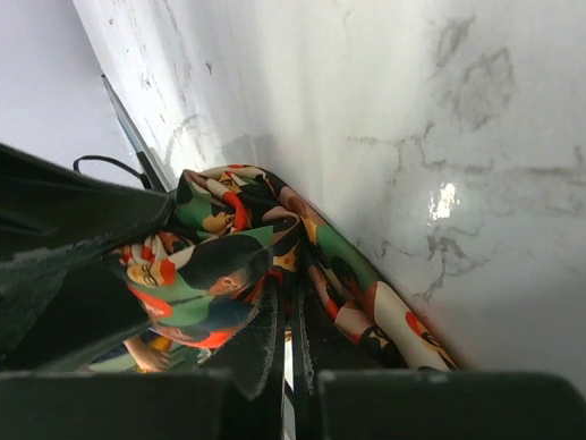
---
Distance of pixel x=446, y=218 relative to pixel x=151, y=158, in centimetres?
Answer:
50.0
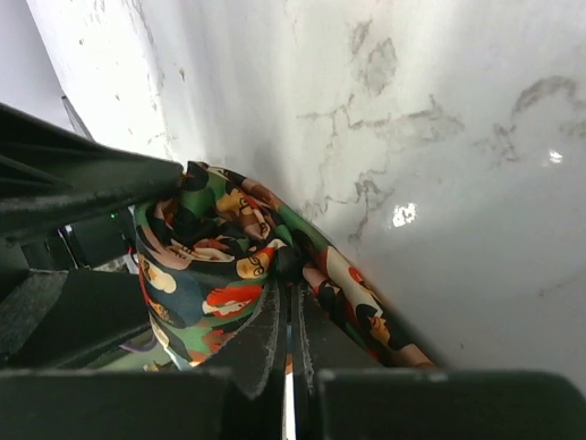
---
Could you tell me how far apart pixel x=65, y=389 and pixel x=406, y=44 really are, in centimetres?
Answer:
7.1
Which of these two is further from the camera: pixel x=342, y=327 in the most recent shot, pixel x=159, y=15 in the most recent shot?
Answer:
pixel x=159, y=15 in the most recent shot
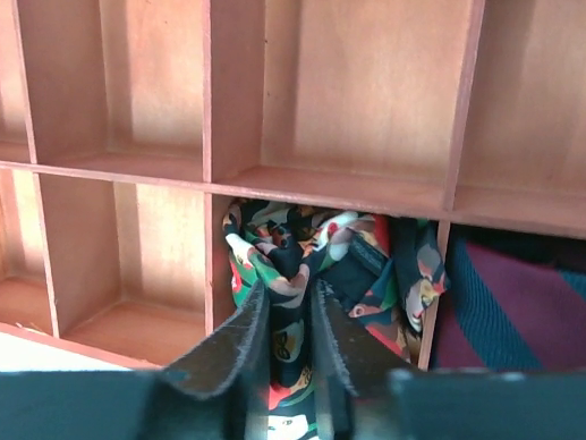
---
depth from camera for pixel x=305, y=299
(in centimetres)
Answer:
14.1
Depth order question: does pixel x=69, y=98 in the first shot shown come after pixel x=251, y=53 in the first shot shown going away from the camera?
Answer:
yes
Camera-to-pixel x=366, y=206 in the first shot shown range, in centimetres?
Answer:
9.3
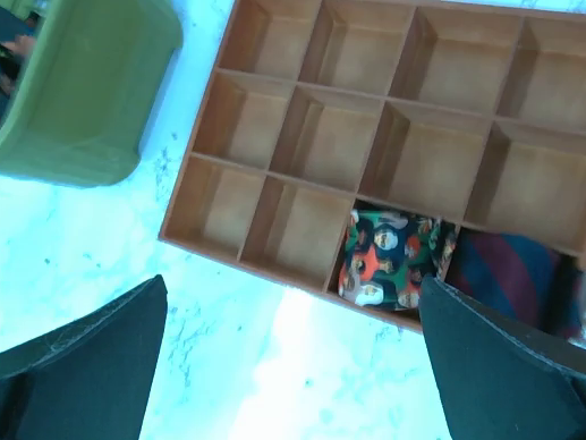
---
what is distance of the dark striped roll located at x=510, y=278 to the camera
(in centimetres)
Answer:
28.4
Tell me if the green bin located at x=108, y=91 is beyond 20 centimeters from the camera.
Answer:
yes
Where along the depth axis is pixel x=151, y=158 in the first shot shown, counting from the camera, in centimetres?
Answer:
52.6
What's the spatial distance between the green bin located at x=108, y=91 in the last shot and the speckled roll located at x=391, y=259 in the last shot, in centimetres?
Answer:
30.5
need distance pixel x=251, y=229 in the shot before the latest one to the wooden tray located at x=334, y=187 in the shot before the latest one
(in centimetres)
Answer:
3.5
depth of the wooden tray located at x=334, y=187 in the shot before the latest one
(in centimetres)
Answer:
16.4
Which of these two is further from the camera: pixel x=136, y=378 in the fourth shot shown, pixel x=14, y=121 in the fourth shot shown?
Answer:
pixel x=14, y=121 in the fourth shot shown
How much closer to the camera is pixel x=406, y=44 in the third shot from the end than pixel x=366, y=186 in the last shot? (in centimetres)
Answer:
30.2
